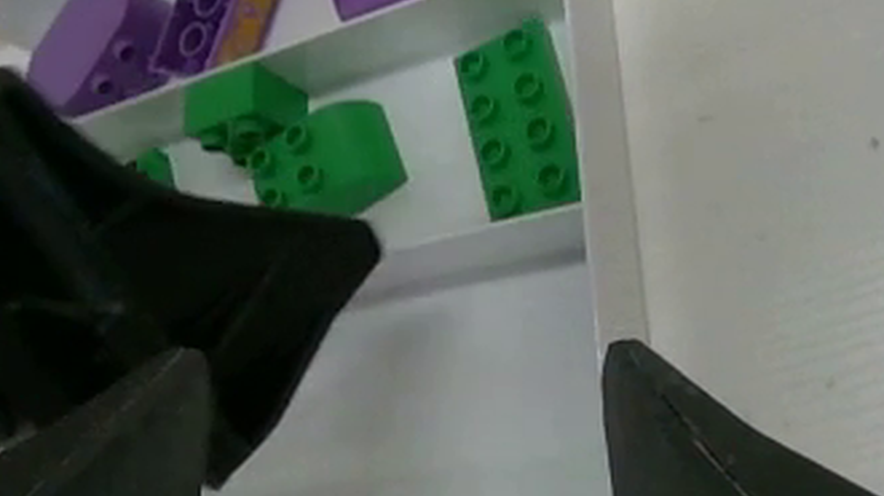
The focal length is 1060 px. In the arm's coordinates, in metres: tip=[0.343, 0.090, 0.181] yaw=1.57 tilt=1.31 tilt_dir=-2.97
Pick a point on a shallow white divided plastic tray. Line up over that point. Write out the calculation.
Shallow white divided plastic tray: at (432, 470)
Going straight down, the gripper lands at: (753, 493)
Gap right in the picture ≈ -0.095 m
Gap up in the picture ≈ 0.015 m
Picture right, in the arm's axes = (cos(yaw), sin(yaw)) = (cos(1.57), sin(1.57)) = (0.001, 1.000)
Picture up, in the arm's axes = (-sin(yaw), cos(yaw)) = (-1.000, 0.001)
Move = gap right × picture right + gap up × picture up = -0.095 × (0.001, 1.000) + 0.015 × (-1.000, 0.001) = (-0.015, -0.095) m
New position = tip + move = (0.343, 0.090) + (-0.015, -0.095) = (0.328, -0.005) m
Length of the move = √((-0.015)² + (-0.095)²) = 0.096 m
Lined up before moving (within 0.02 m)? 0.096 ≥ 0.02, so no
